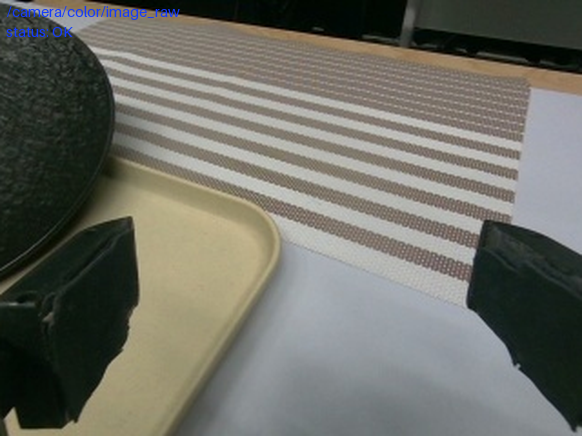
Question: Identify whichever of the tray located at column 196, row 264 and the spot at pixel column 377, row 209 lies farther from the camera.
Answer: spot at pixel column 377, row 209

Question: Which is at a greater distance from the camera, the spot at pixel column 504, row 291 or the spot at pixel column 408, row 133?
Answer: spot at pixel column 408, row 133

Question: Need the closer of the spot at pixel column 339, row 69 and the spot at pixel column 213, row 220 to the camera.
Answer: spot at pixel column 213, row 220

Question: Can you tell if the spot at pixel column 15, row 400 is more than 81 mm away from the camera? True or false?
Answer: False

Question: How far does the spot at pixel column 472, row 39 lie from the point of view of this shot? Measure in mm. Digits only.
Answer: 1551

